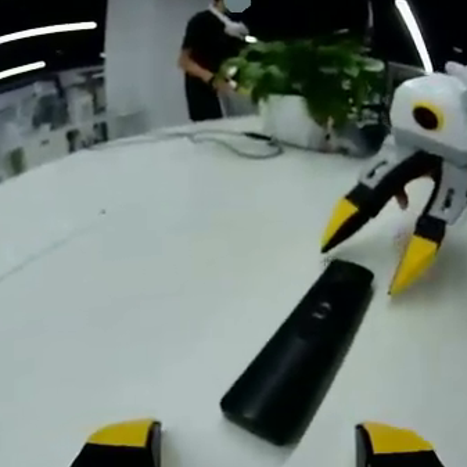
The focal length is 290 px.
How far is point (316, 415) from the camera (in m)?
0.138
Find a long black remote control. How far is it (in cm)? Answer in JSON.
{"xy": [276, 398], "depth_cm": 13.3}
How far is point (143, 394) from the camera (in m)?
0.142
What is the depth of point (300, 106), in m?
0.581
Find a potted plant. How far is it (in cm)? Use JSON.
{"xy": [309, 86], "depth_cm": 51.6}
